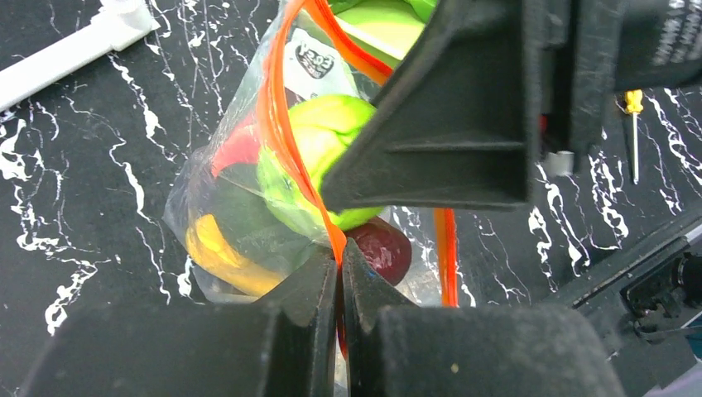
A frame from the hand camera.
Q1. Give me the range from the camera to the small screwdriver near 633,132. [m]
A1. Maybe 0.465 m.

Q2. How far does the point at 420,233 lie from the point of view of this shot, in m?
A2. About 0.384 m.

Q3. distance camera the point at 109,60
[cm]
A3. The camera is 35.3 cm from the point at 109,60.

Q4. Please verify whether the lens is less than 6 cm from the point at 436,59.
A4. no

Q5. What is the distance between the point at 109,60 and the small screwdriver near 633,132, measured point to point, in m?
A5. Just about 0.627 m.

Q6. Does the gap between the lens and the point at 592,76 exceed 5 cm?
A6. yes

